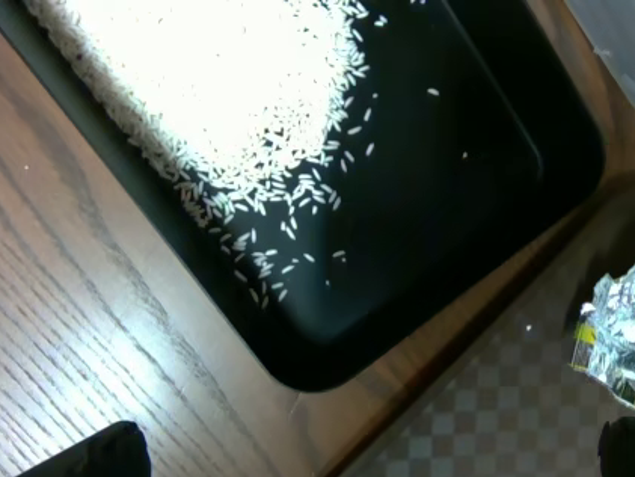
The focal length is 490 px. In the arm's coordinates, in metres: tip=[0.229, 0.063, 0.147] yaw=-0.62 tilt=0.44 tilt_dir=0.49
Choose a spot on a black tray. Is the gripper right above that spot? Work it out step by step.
Black tray: pixel (483, 166)
Spot straight below the gripper: (307, 318)
Error right in the image ≈ 0.091 m
Error up in the image ≈ 0.079 m
Image right, in the arm's axes = (cos(yaw), sin(yaw)) = (cos(-0.62), sin(-0.62)) = (0.814, -0.581)
Image up, in the arm's axes = (-sin(yaw), cos(yaw)) = (0.581, 0.814)
Move = error right · image right + error up · image up = 0.091 · (0.814, -0.581) + 0.079 · (0.581, 0.814) = (0.120, 0.011) m
Goal = tip + move = (0.229, 0.063) + (0.120, 0.011) = (0.349, 0.074) m
Distance to move = √(0.120² + 0.011²) = 0.121 m
Lined up (within 0.02 m)? 0.121 ≥ 0.02, so no
